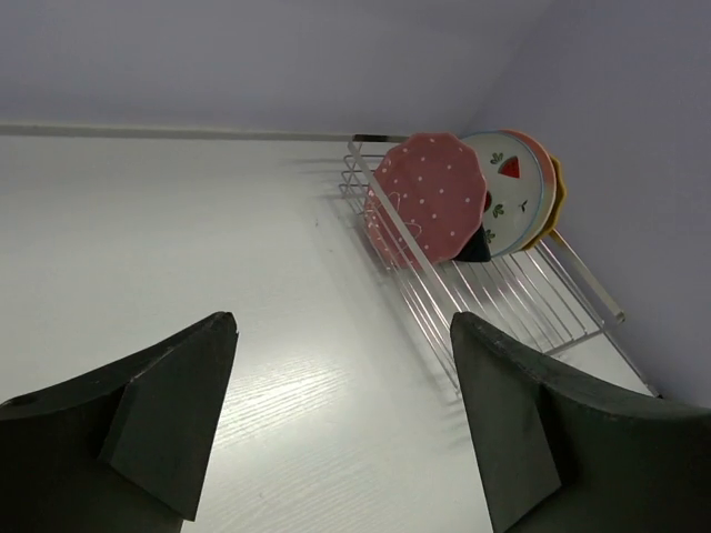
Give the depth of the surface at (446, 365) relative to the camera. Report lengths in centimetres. Around 57.9 cm.
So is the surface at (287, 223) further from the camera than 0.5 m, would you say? yes
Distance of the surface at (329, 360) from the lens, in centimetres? The depth is 51.4 cm.
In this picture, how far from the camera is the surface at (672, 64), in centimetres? That's 67.5 cm.
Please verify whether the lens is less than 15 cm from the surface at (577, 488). yes
